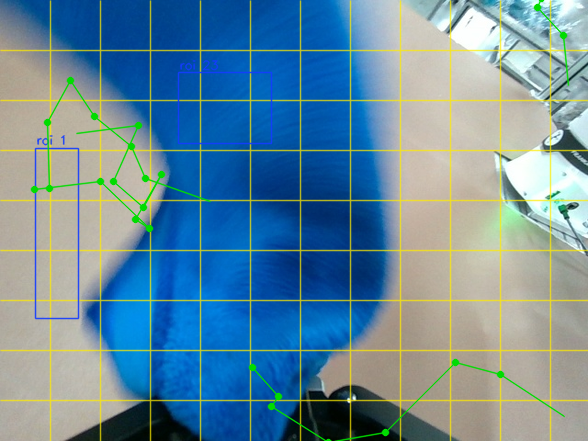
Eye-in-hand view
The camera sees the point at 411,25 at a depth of 1.16 meters.
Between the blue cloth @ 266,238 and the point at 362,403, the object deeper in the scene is the blue cloth @ 266,238.
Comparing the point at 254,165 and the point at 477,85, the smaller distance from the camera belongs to the point at 254,165.
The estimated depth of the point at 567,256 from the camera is 0.72 meters.
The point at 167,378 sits 0.11 meters from the camera.
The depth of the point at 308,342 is 0.12 meters.
